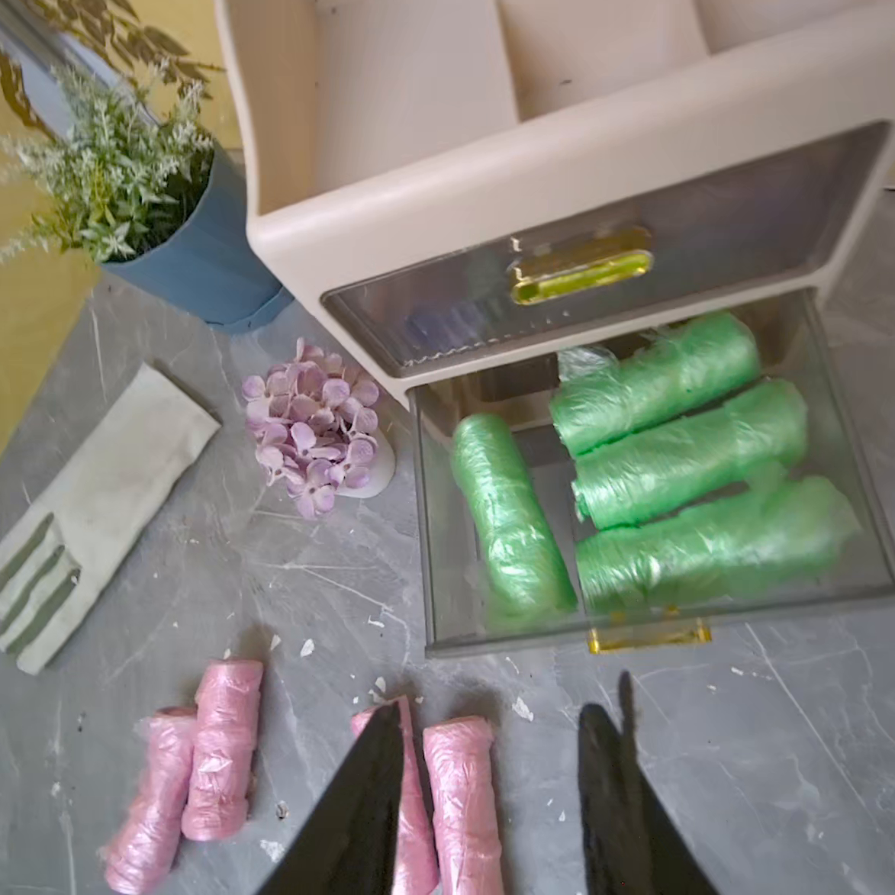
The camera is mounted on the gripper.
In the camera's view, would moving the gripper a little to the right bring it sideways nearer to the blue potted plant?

No

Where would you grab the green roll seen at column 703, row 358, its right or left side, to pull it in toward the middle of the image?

Left

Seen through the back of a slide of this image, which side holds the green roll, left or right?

Left

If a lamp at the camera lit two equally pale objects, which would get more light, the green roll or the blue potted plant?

The green roll

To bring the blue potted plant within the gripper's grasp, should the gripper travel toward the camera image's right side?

No

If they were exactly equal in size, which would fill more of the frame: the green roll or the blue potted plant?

The green roll

